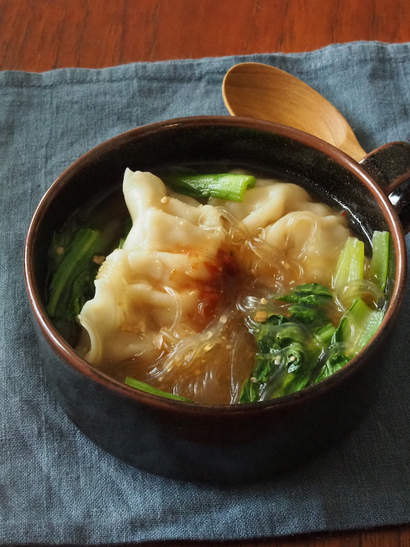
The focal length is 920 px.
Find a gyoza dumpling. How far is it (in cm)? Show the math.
Position in the image: (149, 274)
Opposite edges: (113, 360), (181, 199)
Size in pixels = sqrt((181 - 113)^2 + (360 - 199)^2) = 175 px
Real size ≈ 5.1 cm
Distance = focal length * real size / size in pixels = 920 * 5.1 / 175 = 26.8 cm
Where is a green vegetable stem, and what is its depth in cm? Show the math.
Position in the image: (211, 185)
Opposite edges: (166, 183), (252, 186)
Size in pixels = sqrt((252 - 166)^2 + (186 - 183)^2) = 86 px
Real size ≈ 2.8 cm
Distance = focal length * real size / size in pixels = 920 * 2.8 / 86 = 30.0 cm
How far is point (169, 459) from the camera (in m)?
0.243
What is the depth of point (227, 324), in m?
0.263
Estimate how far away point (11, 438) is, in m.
0.261
